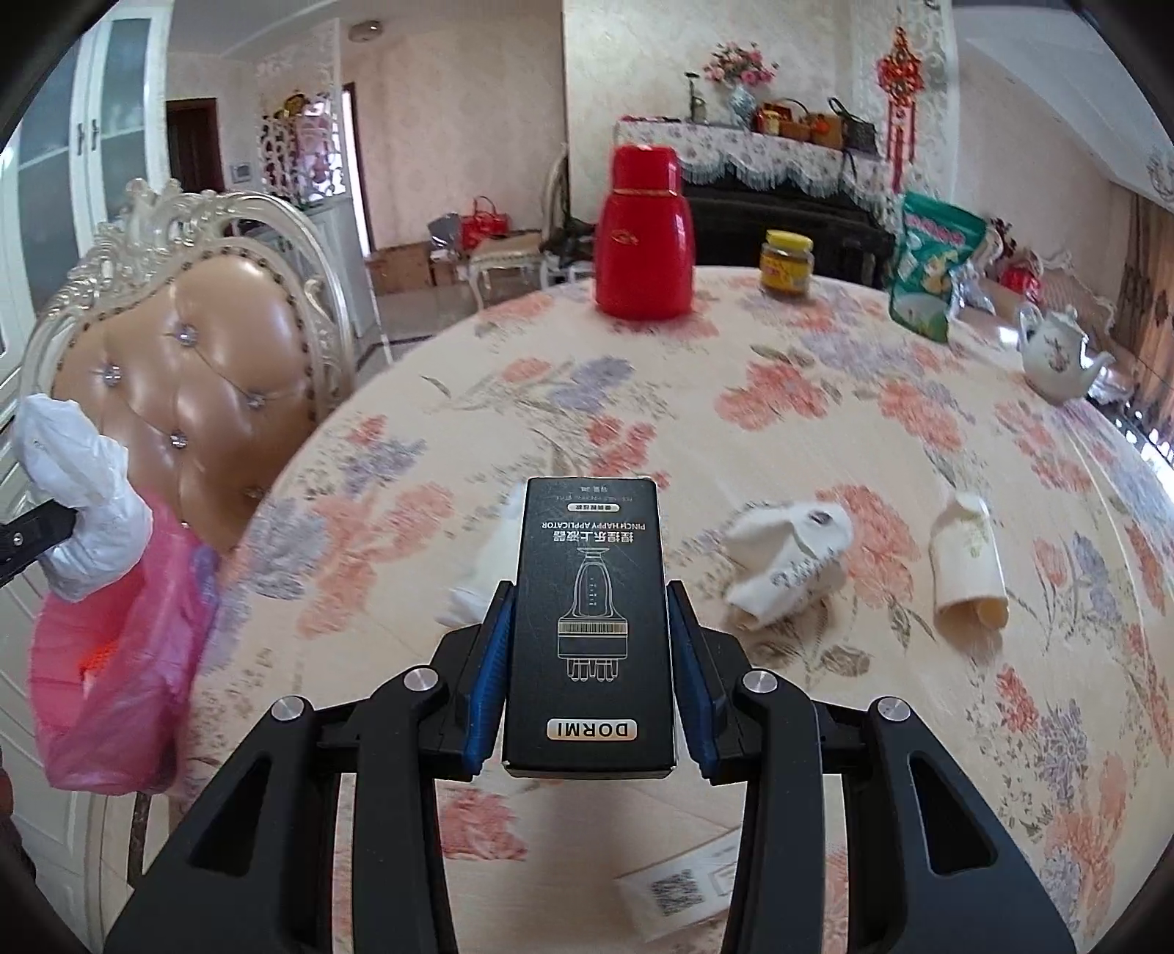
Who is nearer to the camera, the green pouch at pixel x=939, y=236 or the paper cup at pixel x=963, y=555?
the paper cup
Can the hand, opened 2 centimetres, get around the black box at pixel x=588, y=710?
no
